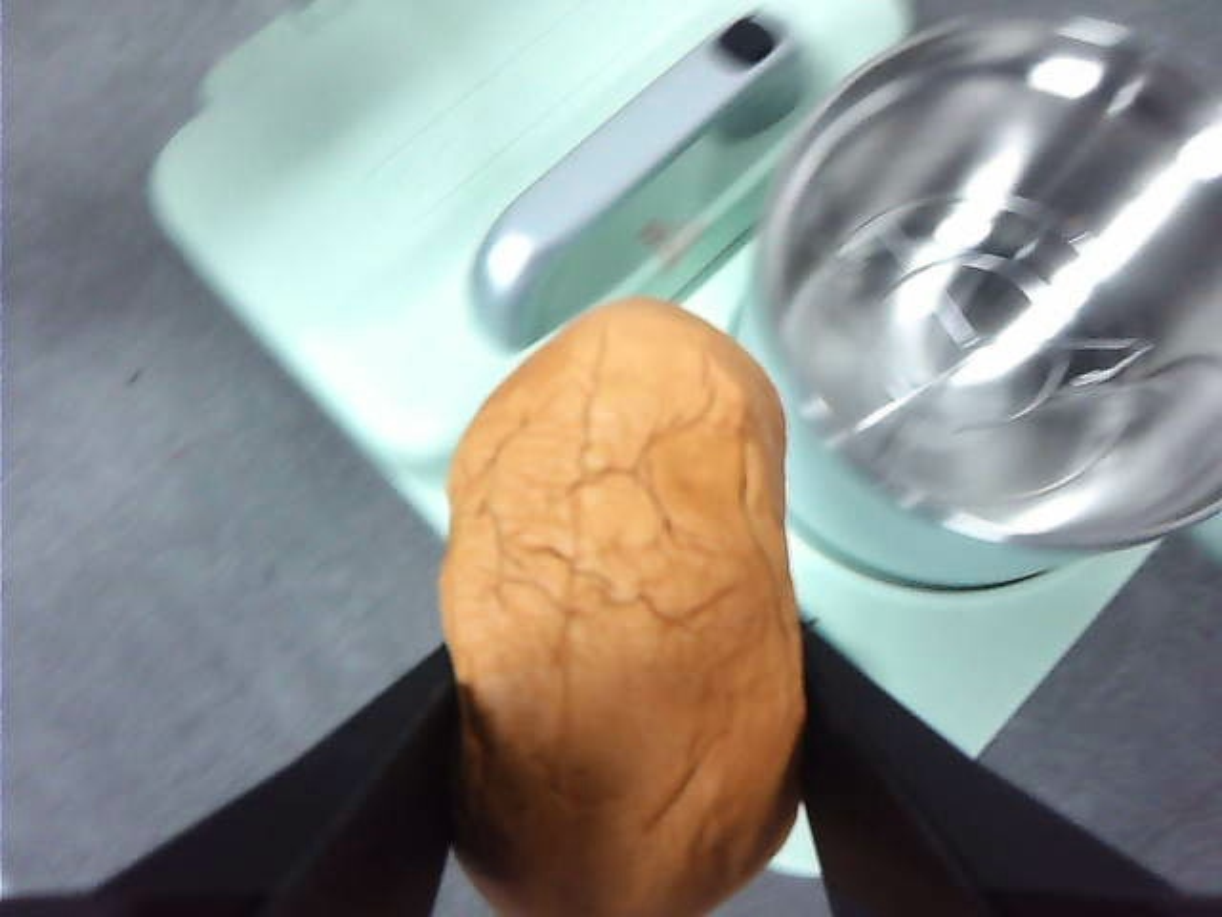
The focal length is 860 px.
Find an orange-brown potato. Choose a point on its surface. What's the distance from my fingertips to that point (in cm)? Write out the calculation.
Where the fingertips would meet: pixel (633, 662), depth ≈ 12.3 cm
Orange-brown potato: pixel (621, 619), depth ≈ 10.0 cm
Ahead = object depth - fingertip depth = 10.0 - 12.3 = -2.3 cm
Right of the fingertips ≈ -0.2 cm
Down from the fingertips ≈ -1.1 cm
Straight-line distance = √(ahead² + right² + down²) = √((-2.3)² + (-0.2)² + (-1.1)²) = 2.6 cm
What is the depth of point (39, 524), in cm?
36.0
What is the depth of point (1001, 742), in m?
0.334
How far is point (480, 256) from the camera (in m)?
0.259
